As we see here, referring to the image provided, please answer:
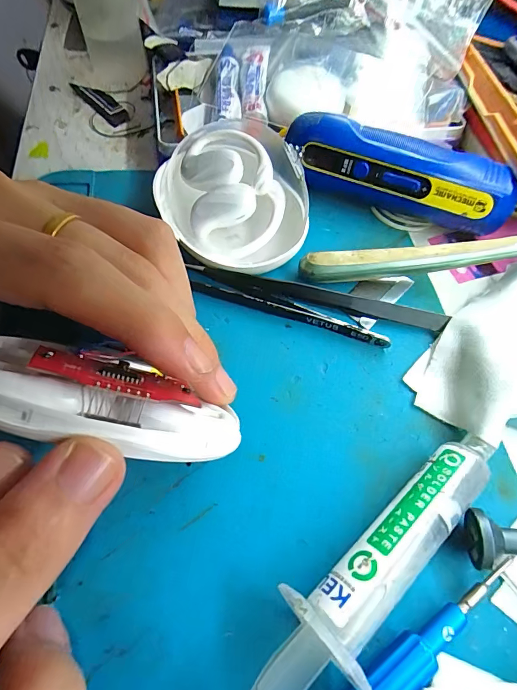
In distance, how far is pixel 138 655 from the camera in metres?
0.113

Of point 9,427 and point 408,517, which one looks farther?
point 408,517

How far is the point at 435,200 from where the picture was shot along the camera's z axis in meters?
0.183

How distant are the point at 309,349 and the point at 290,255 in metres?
0.045

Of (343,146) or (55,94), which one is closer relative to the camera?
(343,146)

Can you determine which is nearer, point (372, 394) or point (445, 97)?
point (372, 394)

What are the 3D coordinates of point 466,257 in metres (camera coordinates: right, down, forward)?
(0.092, -0.039, 0.169)

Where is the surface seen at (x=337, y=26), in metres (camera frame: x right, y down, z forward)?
(0.052, -0.209, 0.253)

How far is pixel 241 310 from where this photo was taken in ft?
0.577

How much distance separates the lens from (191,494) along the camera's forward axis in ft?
0.447

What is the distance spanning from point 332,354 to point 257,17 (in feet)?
0.769

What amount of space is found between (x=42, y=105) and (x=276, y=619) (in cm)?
31.9

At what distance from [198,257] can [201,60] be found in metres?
0.166

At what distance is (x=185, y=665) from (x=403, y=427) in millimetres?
107

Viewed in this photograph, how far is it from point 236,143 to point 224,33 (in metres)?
0.120

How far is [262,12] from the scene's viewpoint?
247mm

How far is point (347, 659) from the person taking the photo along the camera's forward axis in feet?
0.321

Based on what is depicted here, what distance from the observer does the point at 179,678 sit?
111 millimetres

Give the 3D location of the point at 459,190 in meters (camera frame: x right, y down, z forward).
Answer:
(0.093, -0.071, 0.177)

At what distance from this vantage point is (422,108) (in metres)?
0.240

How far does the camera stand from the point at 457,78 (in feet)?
0.780

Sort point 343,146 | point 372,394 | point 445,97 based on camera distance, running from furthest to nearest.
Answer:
point 445,97
point 343,146
point 372,394

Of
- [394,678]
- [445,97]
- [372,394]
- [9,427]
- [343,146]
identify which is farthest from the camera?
[445,97]
